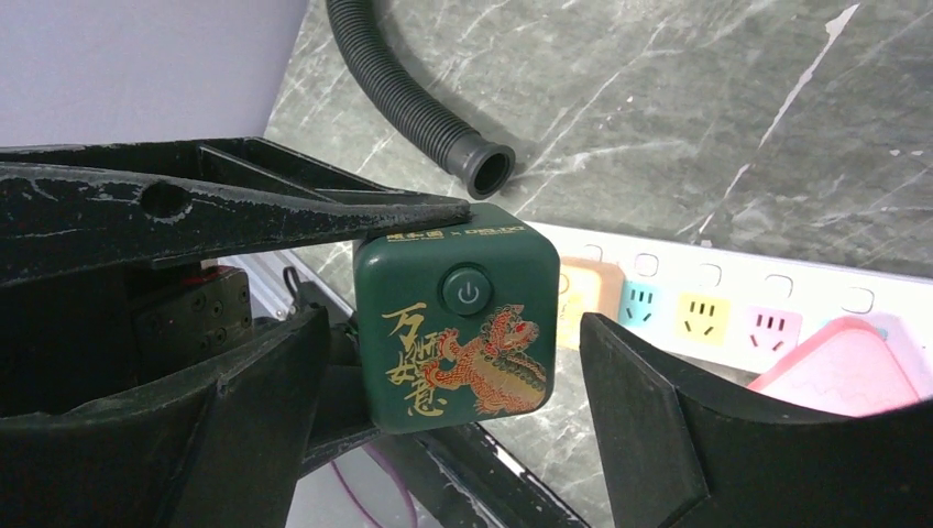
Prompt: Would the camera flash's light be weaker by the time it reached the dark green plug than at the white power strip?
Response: No.

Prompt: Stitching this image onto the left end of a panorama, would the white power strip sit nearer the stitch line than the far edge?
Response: Yes.

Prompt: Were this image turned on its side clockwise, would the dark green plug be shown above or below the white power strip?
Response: Above.

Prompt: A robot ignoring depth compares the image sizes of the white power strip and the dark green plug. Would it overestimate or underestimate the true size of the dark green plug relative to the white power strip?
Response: Overestimate.

